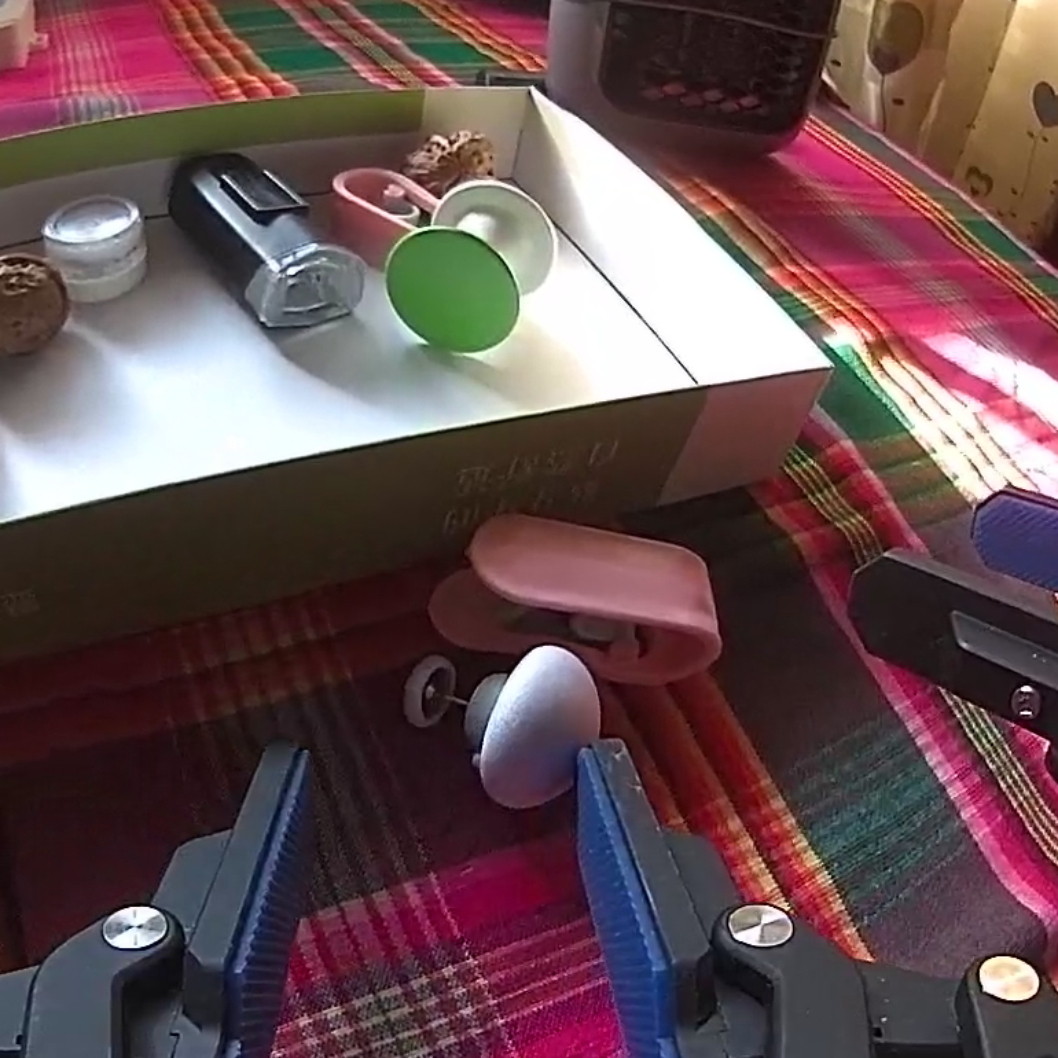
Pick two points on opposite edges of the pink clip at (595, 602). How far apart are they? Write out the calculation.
Actual span ≈ 4.6 cm
Edge pixels: (453, 573), (717, 628)
Apparent span = √((717 − 453)² + (628 − 573)²) = 270 px
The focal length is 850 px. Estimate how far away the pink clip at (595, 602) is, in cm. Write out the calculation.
Distance from the camera = focal length × actual span / apparent span = 850 × 4.6 / 270 = 14.5 cm
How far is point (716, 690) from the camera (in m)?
0.154
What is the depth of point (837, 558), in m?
0.178
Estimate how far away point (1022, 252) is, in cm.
33.3
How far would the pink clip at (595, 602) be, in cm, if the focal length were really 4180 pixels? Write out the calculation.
Distance from the camera = focal length × actual span / apparent span = 4180 × 4.6 / 270 = 71.2 cm
